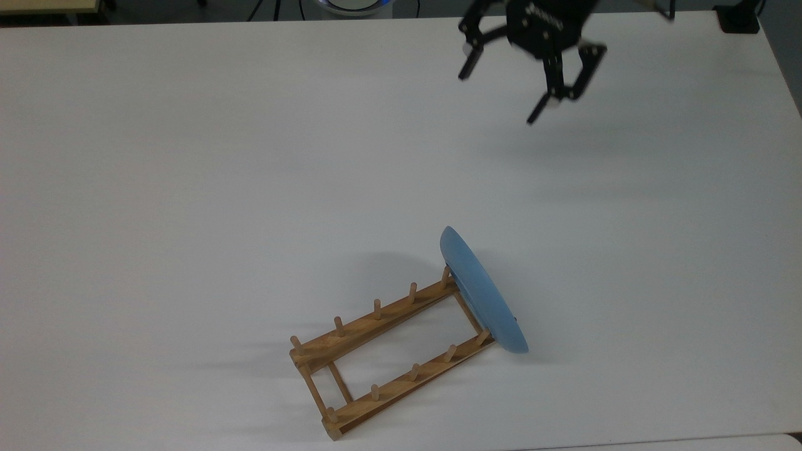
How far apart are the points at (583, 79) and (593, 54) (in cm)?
2.6
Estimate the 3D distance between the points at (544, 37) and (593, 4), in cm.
5.4
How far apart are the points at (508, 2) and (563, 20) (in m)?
0.060
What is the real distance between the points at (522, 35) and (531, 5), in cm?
3.0
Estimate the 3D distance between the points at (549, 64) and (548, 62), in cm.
0.2
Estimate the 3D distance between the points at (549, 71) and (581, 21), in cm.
5.5
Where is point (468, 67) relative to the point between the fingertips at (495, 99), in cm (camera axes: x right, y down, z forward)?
-3.1, -3.4, -0.5
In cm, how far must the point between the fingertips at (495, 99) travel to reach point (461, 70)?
5.0
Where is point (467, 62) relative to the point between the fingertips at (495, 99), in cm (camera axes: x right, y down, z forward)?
-3.3, -3.8, -1.1
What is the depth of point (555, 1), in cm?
53.1
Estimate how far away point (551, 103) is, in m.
0.592
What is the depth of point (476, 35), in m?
0.599
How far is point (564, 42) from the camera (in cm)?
56.3
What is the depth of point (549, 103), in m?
0.593
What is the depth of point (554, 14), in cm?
55.8
